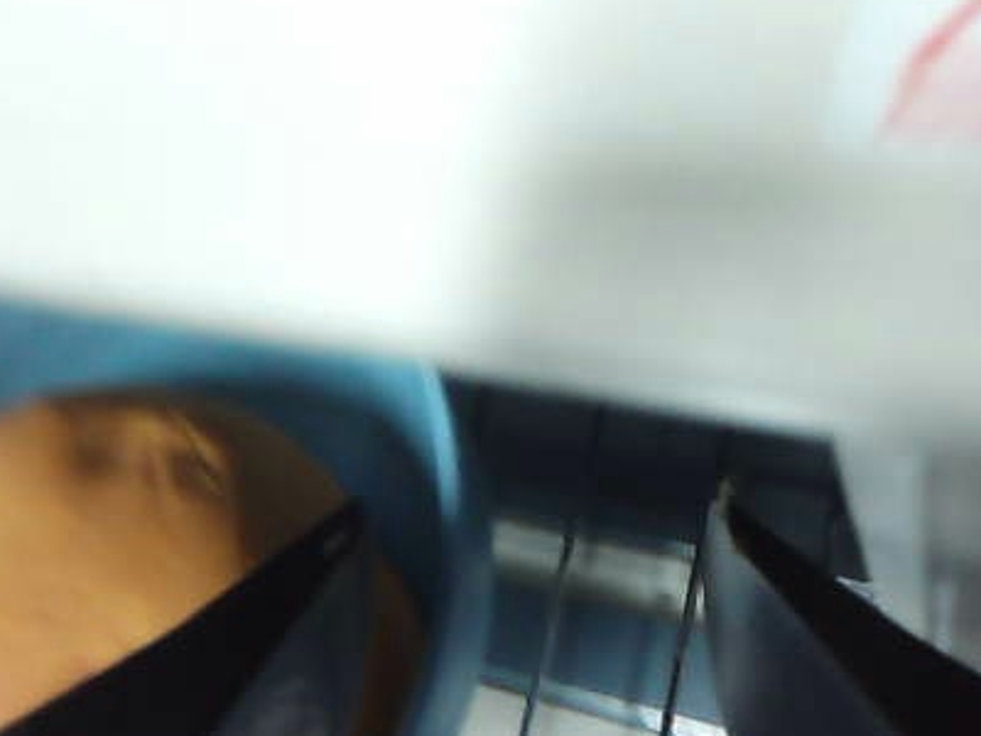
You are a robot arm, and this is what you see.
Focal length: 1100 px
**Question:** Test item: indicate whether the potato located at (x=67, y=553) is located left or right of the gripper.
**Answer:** left

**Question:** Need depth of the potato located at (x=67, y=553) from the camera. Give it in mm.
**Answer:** 148

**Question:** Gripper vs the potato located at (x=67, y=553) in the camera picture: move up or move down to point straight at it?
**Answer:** down

